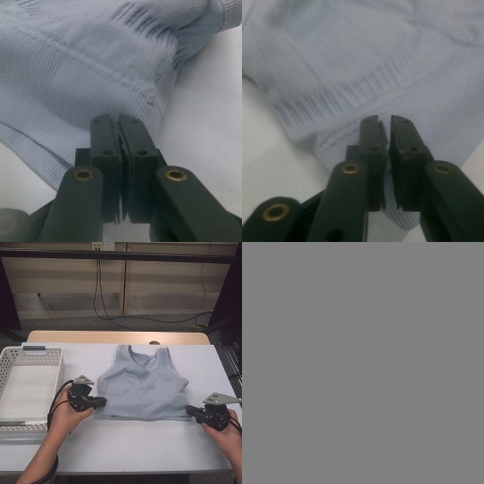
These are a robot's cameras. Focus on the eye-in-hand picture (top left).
The distance between the lens and pixel (x=137, y=0) is 108 mm.
From where the picture was taken, pixel (x=67, y=171) is about 69 mm away.
In this image, the depth of pixel (x=157, y=235) is roughly 73 mm.
Of the two, pixel (x=6, y=113) and pixel (x=138, y=168), the one nearest the camera is pixel (x=138, y=168).
